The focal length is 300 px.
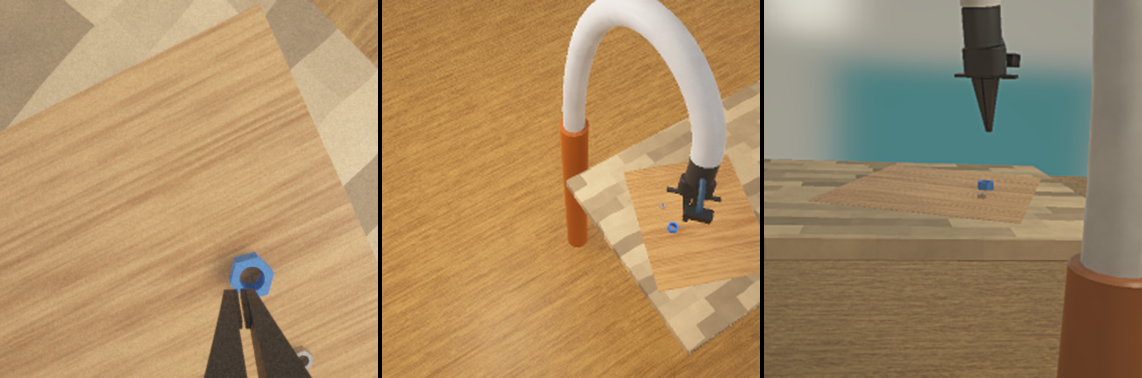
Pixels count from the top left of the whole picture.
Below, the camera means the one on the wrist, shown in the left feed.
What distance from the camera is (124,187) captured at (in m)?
0.207

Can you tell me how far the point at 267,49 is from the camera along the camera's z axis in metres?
0.196

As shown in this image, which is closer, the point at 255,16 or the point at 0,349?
the point at 255,16

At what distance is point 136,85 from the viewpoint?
0.203 m

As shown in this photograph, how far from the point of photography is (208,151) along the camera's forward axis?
203 millimetres

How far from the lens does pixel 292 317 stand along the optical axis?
20.6 centimetres

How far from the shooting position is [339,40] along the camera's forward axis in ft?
0.635

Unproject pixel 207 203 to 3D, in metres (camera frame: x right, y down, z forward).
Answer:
(0.013, 0.010, 0.205)

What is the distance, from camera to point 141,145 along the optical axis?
0.673 feet

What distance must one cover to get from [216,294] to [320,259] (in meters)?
0.076

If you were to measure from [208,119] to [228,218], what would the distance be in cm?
6.8

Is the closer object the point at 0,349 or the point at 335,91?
the point at 335,91

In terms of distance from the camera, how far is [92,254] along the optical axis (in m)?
0.211

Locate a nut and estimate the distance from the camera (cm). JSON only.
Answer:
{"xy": [251, 261], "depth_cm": 19.2}

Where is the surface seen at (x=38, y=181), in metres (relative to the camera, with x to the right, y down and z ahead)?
(-0.101, -0.005, 0.211)

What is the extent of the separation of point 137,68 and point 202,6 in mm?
59

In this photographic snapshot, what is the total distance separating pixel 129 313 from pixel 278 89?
184 mm
